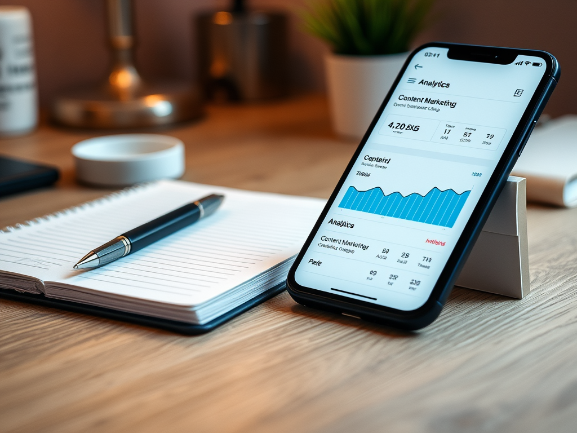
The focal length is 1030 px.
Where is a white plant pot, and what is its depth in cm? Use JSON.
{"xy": [359, 88], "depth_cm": 78.8}
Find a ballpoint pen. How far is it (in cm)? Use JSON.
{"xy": [150, 232], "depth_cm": 53.4}
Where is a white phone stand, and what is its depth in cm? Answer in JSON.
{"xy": [501, 246], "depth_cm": 49.6}
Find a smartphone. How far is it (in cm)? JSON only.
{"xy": [423, 184], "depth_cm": 49.8}
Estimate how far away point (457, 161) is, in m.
0.495
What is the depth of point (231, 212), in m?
0.587
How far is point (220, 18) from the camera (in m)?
0.923
